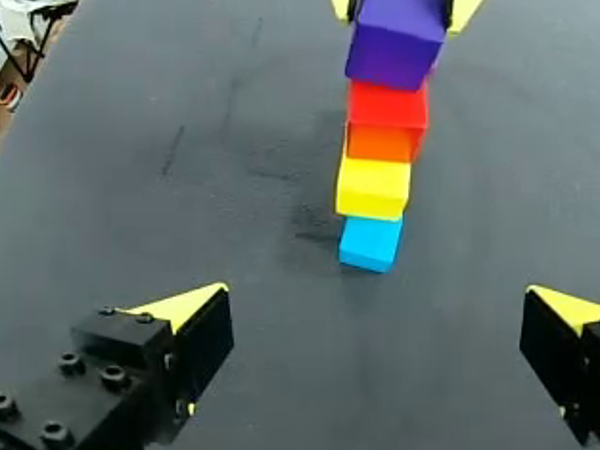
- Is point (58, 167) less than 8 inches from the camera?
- No.
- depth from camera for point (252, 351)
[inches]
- It's 9.4 inches away.
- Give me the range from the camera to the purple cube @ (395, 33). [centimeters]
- The purple cube @ (395, 33) sits about 12.3 centimeters away.
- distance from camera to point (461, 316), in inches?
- It's 9.3 inches away.
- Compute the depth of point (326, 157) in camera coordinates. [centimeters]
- Maybe 27.4 centimeters.
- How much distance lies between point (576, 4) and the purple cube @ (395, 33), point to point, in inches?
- Straight line: 14.2 inches.
